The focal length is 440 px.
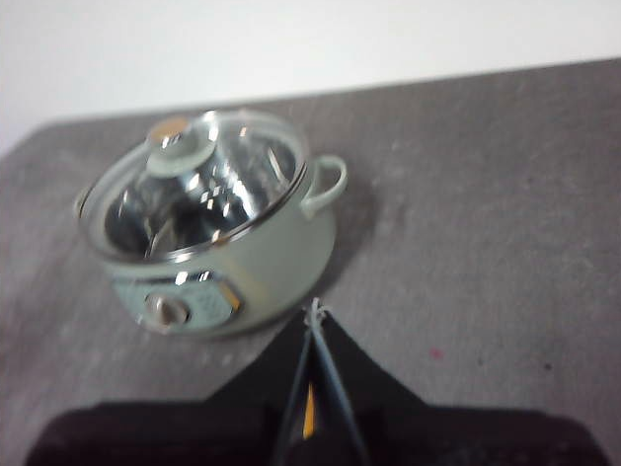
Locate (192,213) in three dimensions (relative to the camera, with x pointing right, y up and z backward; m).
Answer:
(-0.141, 0.023, -0.532)

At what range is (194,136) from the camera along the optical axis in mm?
426

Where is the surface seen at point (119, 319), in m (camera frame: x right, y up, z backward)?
(-0.221, -0.100, -0.522)

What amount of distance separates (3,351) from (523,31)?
0.81m

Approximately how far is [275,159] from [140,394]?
0.28 metres

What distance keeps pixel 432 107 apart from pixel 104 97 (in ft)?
2.24

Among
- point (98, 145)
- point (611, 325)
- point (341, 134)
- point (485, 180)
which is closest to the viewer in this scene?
point (611, 325)

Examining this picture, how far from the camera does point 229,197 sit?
53.3cm

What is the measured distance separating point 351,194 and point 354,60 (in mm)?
298

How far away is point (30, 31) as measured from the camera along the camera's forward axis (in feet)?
2.86

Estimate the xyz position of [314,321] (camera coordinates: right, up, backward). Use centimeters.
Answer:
(0.1, -2.4, -12.2)

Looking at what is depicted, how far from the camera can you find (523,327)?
39.3cm

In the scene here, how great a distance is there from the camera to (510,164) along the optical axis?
54.5cm

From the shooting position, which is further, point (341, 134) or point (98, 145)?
point (98, 145)

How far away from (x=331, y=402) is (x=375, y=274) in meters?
0.39

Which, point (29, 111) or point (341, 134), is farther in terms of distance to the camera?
point (29, 111)

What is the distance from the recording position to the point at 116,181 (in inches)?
19.30

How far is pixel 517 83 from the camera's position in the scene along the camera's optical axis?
0.67 m

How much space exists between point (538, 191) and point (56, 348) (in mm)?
576

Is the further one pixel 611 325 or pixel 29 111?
pixel 29 111

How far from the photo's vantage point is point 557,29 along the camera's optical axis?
0.64m

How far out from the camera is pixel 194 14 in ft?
2.50

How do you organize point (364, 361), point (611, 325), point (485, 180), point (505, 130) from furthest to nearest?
point (505, 130) > point (485, 180) > point (611, 325) > point (364, 361)
